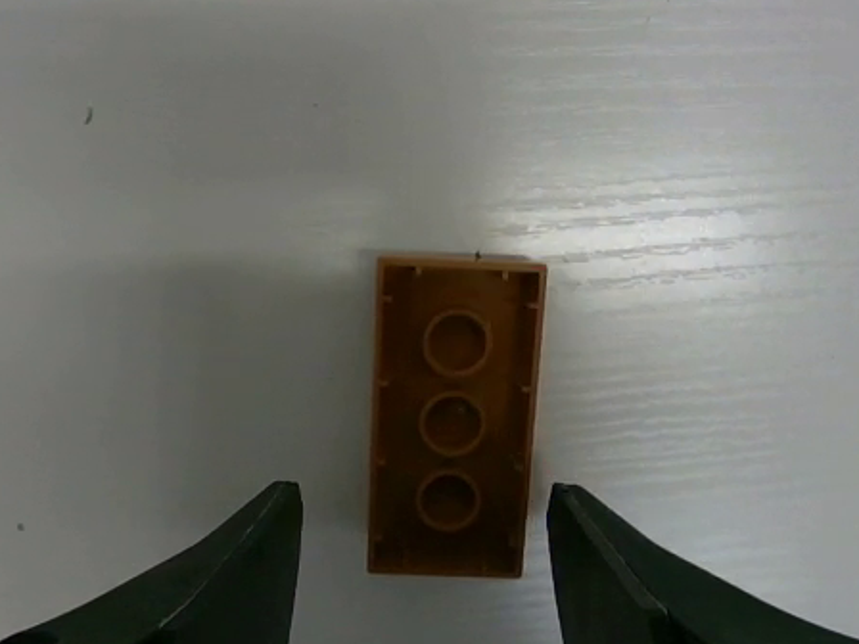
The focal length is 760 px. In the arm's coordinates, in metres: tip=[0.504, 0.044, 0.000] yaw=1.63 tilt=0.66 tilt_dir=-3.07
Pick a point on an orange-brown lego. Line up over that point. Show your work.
Orange-brown lego: at (459, 321)
Where the gripper would land: (423, 490)
Offset right in the image ≈ 0.007 m
Offset up in the image ≈ 0.034 m
Image right, in the arm's axes = (cos(yaw), sin(yaw)) = (cos(1.63), sin(1.63)) = (-0.059, 0.998)
Image up, in the arm's axes = (-sin(yaw), cos(yaw)) = (-0.998, -0.059)
Move = offset right · image right + offset up · image up = 0.007 · (-0.059, 0.998) + 0.034 · (-0.998, -0.059) = (-0.034, 0.005) m
Target = tip + move = (0.504, 0.044) + (-0.034, 0.005) = (0.470, 0.049) m
Distance to move = √((-0.034)² + 0.005²) = 0.034 m
Already lined up (within 0.02 m)? 0.034 ≥ 0.02, so no
